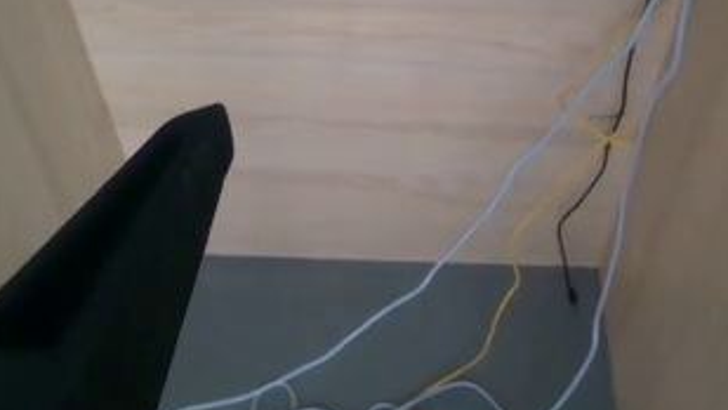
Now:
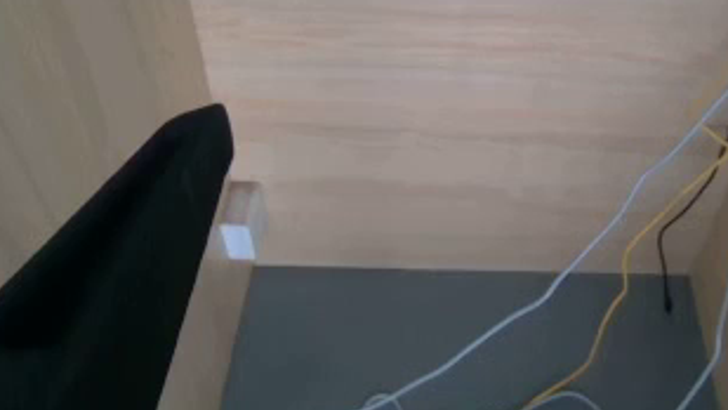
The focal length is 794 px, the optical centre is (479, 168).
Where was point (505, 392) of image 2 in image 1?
[399, 380]
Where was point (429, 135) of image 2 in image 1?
[317, 123]
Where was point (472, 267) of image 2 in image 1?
[379, 257]
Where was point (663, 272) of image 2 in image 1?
[563, 263]
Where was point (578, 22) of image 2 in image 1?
[449, 10]
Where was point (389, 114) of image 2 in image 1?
[274, 101]
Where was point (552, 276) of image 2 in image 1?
[459, 268]
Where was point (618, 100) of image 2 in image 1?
[501, 89]
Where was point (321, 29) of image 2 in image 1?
[195, 15]
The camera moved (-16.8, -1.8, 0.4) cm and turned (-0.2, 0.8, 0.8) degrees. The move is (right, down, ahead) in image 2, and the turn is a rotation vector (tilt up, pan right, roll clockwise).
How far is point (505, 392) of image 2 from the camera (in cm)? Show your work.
Same point in image 1: (399, 380)
Lens distortion: small
With the camera's turn undone = (399, 380) rotated by (0.2, -0.8, -0.8) degrees = (391, 379)
Disparity in x = 391 − 505 = -114 px
Pixels from centre = 391 − 479 = -88 px
Depth = (focal length × move right − pixels from centre × move ahead) / disparity = (794 × (-16.8) − (-88) × 0.4) / (-114) = (-13339.2 − (-35.2)) / (-114) = -13304 / (-114) = 116.7 cm
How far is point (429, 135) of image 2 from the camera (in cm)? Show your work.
Same point in image 1: (317, 123)
Lens distortion: small
With the camera's turn undone = (317, 123) rotated by (0.2, -0.8, -0.8) degrees = (305, 122)
Disparity in x = 305 − 429 = -124 px
Pixels from centre = 305 − 479 = -174 px
Depth = (focal length × move right − pixels from centre × move ahead) / disparity = (794 × (-16.8) − (-174) × 0.4) / (-124) = (-13339.2 − (-69.6)) / (-124) = -13269.6 / (-124) = 107.0 cm
